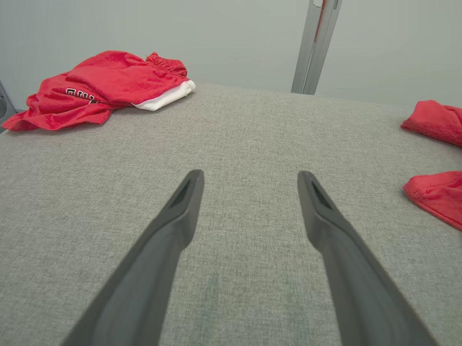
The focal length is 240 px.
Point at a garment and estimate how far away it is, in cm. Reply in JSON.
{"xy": [114, 82], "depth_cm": 28.5}
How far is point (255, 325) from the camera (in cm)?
13.2
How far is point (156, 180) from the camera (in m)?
0.204
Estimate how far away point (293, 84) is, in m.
0.687
